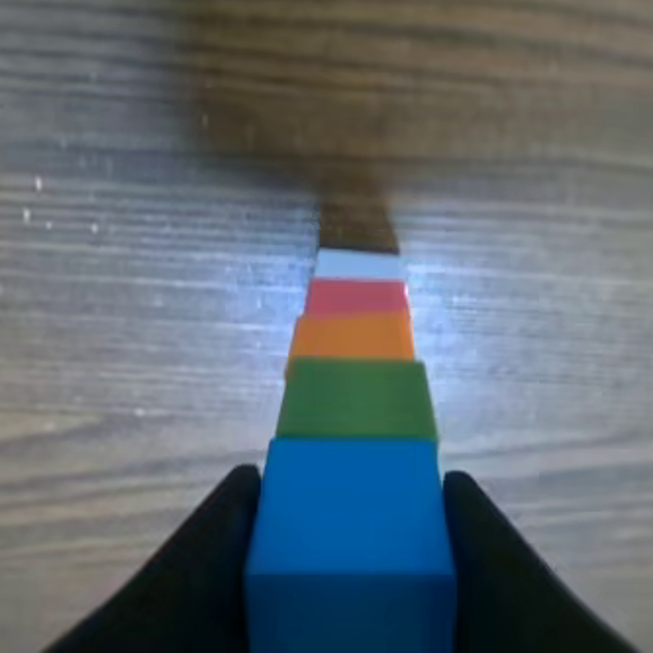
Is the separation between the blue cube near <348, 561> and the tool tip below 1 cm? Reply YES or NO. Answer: NO
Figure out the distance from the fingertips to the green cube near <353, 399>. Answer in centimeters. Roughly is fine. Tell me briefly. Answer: Something like 2 cm.
